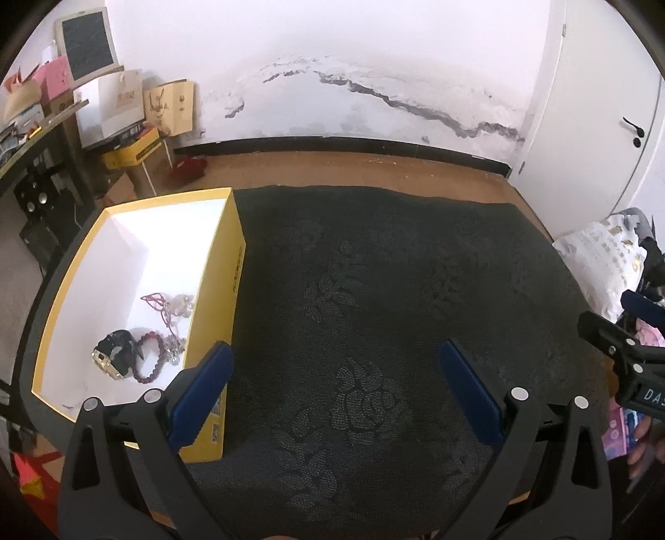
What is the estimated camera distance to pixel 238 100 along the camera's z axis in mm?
1214

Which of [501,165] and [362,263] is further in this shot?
[501,165]

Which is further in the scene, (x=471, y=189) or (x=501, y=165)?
(x=501, y=165)

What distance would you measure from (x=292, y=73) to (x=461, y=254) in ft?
4.527

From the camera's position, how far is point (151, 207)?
0.297 meters

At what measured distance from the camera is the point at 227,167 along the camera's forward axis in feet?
4.574

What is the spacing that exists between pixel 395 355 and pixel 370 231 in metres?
0.212

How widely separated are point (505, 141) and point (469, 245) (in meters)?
1.662

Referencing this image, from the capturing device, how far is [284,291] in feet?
1.109

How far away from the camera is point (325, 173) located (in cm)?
136.3

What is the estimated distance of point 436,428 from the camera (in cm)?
23.1

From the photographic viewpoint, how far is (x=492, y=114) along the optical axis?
124.3 cm

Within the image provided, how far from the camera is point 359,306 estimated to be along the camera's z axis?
0.330 metres

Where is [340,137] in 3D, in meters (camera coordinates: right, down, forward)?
(0.043, -0.831, 1.459)

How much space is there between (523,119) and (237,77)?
6.394 ft

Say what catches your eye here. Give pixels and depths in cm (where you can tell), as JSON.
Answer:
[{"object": "yellow box", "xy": [233, 266], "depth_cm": 30.8}, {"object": "black floral cloth", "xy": [374, 290], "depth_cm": 34.6}, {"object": "dark red bead bracelet", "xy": [150, 366]}]

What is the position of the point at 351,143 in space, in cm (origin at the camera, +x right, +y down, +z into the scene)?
(11.8, -80.5, 149.1)

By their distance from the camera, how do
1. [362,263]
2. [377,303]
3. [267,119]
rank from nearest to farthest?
[377,303]
[362,263]
[267,119]
